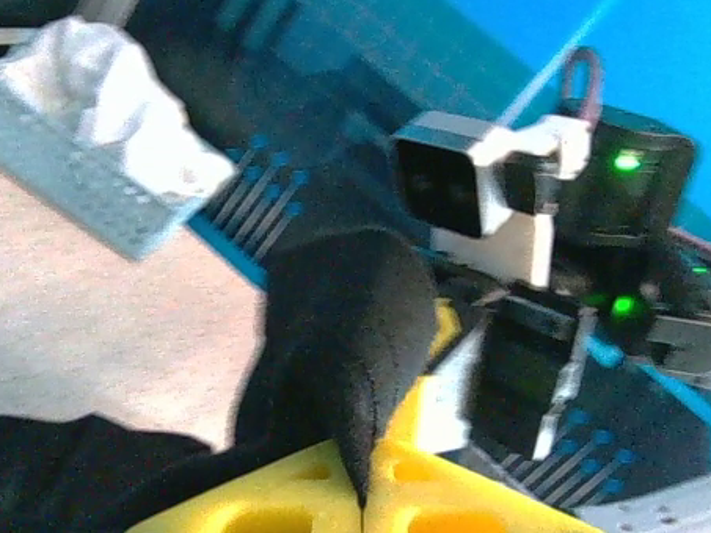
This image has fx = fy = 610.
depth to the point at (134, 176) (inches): 24
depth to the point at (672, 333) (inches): 12
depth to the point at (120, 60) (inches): 27
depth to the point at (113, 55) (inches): 27
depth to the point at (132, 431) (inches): 18
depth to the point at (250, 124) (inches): 31
